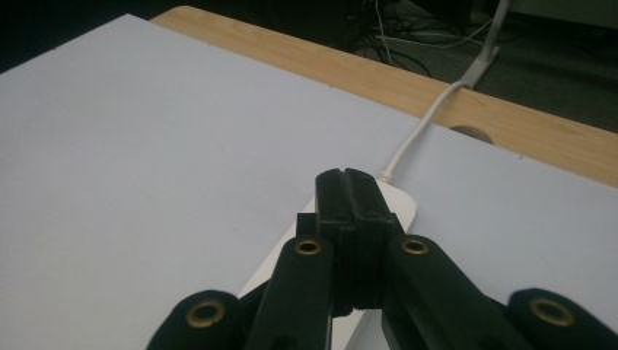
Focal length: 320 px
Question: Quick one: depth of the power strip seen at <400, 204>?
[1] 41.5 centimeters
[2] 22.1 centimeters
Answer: 2

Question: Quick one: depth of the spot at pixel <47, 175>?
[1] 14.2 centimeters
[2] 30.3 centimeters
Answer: 2

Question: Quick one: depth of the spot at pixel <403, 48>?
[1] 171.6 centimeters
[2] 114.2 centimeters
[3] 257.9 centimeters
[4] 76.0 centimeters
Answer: 1

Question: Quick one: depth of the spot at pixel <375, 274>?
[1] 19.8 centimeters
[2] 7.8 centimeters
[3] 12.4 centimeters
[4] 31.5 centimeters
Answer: 2

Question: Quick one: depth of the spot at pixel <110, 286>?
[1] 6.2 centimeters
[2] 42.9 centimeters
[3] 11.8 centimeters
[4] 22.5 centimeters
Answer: 4

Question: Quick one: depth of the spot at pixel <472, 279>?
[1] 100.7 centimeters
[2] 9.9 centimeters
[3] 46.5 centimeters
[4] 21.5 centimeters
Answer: 4

